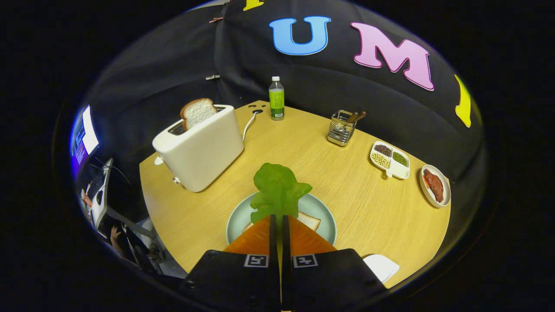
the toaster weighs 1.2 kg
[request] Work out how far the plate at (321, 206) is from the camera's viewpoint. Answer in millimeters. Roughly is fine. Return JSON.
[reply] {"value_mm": 261}
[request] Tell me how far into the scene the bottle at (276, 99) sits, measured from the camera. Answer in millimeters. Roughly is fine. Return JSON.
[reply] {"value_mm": 520}
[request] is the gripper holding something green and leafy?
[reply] yes, it looks like a lettuce leaf
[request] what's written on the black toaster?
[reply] the toaster is actually white, and i can't see any writing on it.
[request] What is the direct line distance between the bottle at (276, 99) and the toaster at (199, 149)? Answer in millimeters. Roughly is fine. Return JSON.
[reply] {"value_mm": 392}
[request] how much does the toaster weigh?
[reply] the toaster weighs 1.2 kg.
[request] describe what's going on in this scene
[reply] a gripper is holding a green leaf over a plate with a slice of bread on it, as if making a sandwich. around it on the wooden table are a toaster, a bottle, a wire basket and some small dishes of food. dark fabric with big colorful letters hangs behind the table.
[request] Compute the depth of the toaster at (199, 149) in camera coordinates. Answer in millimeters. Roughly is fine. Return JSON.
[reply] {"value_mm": 266}
